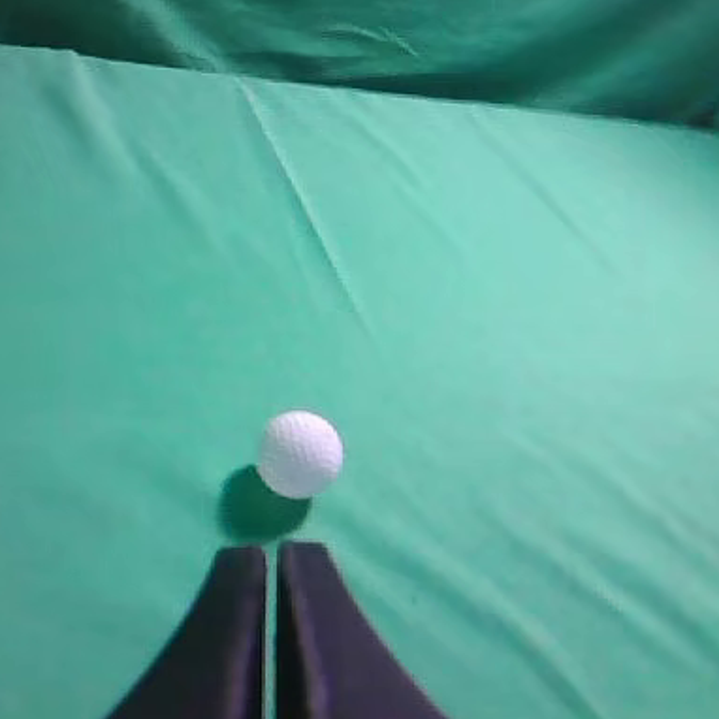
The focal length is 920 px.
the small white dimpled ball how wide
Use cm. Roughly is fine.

4

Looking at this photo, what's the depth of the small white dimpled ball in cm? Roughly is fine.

40

